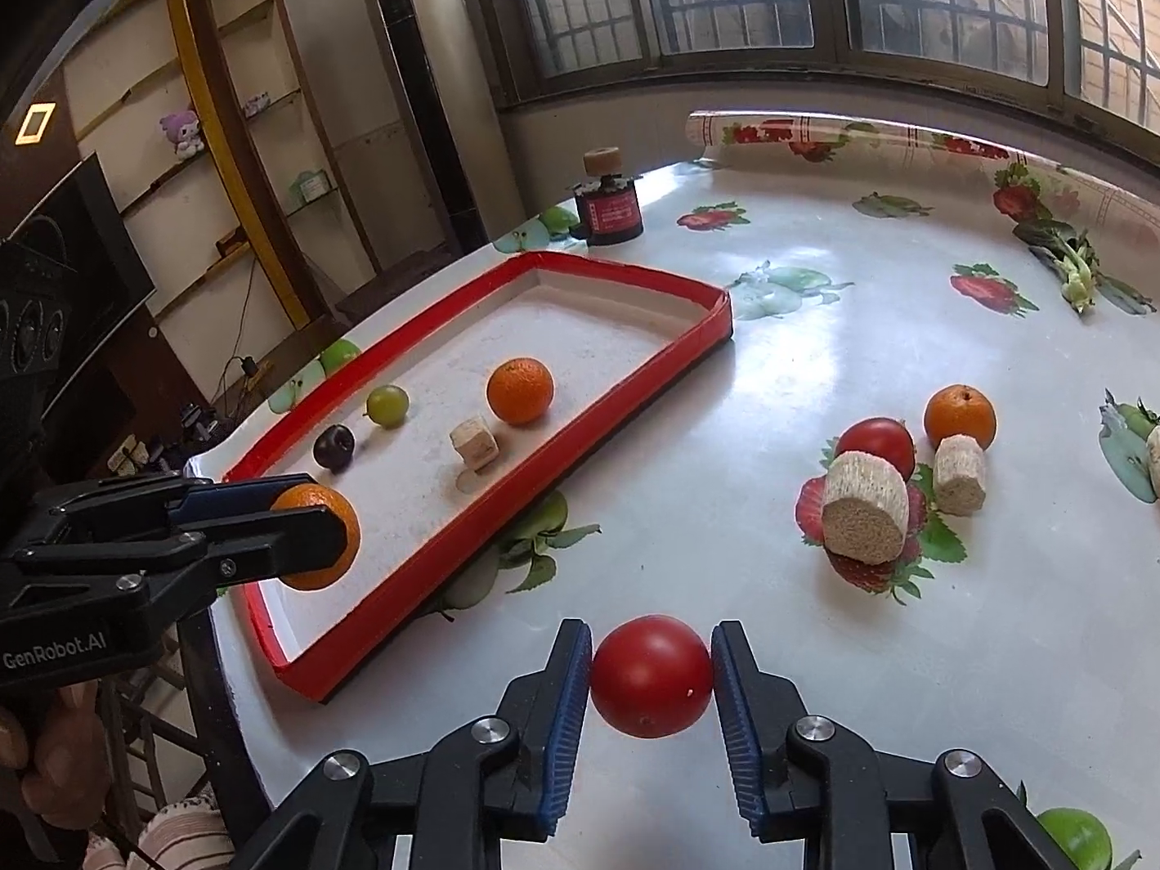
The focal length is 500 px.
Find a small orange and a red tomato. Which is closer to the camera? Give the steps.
Small orange: pixel (518, 390), depth: about 24.6 cm
Red tomato: pixel (650, 682), depth: about 10.7 cm
Comparison: 10.7 < 24.6
Answer: red tomato
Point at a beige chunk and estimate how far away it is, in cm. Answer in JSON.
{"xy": [863, 512], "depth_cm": 16.7}
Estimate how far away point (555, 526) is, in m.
0.220
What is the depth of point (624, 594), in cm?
19.3
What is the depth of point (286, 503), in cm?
12.9
